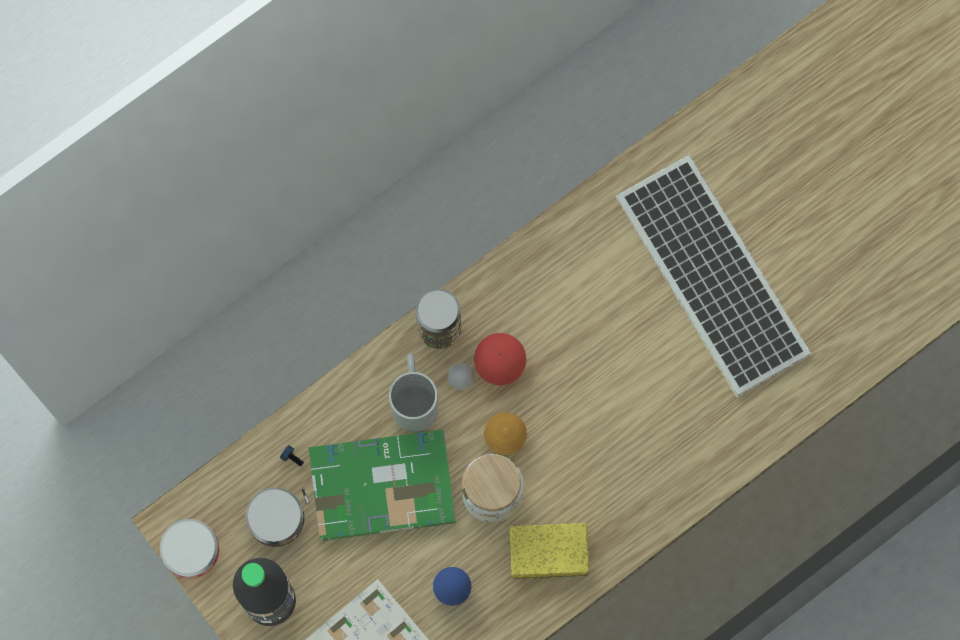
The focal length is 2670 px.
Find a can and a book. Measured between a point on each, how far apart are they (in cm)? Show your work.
Can: pixel (438, 318), depth ≈ 390.4 cm
Book: pixel (382, 485), depth ≈ 395.1 cm
Offset across the image ≈ 26.0 cm
Depth offset = 395.1 − 390.4 = 4.7 cm
Total distance = √(offset across the image² + depth offset²) = √(26.0² + 4.7²) = 26.4 cm
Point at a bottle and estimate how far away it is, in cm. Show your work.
Pixel: (264, 591)
Edges: (243, 606), (286, 577)
Size in pixels = √((286 − 243)² + (606 − 577)²) = 52 px
True size ≈ 7.2 cm
Distance from the camera = focal length × true size ÷ size in pixels = 2670 × 7.2 ÷ 52 = 369.7 cm
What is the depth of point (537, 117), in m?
4.83
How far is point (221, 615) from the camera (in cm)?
393.1
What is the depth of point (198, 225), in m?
4.23
